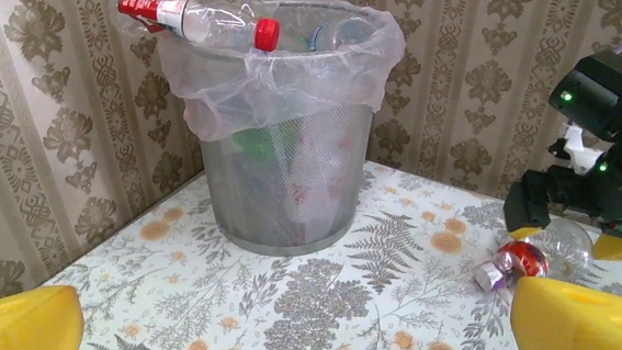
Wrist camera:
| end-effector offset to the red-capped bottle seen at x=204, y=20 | 8.1 centimetres left, 0.1 centimetres up and 36.0 centimetres forward |
